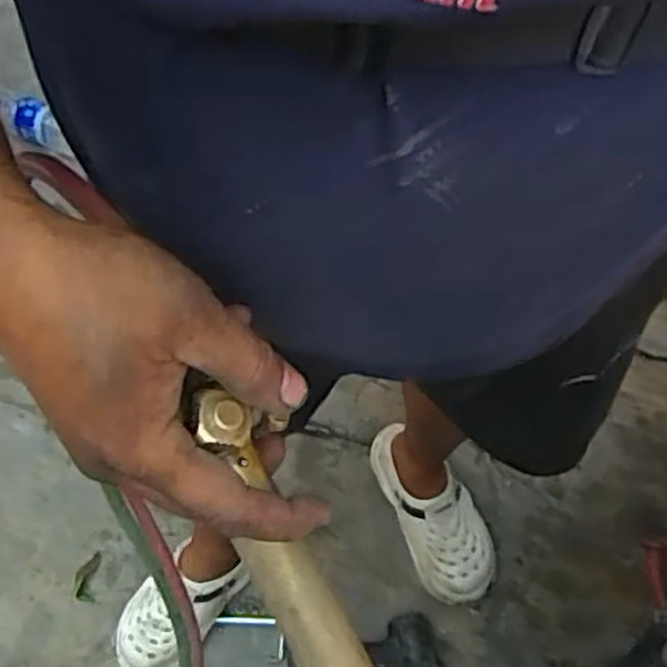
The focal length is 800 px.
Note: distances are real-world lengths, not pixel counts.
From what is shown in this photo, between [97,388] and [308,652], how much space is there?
14.3 cm

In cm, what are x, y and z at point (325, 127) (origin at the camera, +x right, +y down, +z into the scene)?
(-0.3, -6.7, 27.9)

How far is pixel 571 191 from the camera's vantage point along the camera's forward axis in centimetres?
30.3

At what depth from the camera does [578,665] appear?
1208 mm

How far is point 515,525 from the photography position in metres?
1.300

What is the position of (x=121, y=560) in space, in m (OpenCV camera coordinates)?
(-0.339, 0.365, 1.230)

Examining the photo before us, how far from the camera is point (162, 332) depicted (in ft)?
0.957

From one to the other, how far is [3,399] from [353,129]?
1.280 metres

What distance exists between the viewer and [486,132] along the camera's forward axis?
0.915 ft

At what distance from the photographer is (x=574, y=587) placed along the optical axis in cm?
124.1

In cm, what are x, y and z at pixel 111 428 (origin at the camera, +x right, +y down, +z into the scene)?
(-8.1, 3.6, 28.8)

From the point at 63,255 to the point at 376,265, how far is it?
118mm

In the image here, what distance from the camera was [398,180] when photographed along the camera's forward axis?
0.946 ft

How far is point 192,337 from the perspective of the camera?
29.8 centimetres

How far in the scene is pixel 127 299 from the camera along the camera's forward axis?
0.947 feet

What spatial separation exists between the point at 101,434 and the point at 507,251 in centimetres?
16.9

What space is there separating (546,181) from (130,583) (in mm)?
1105
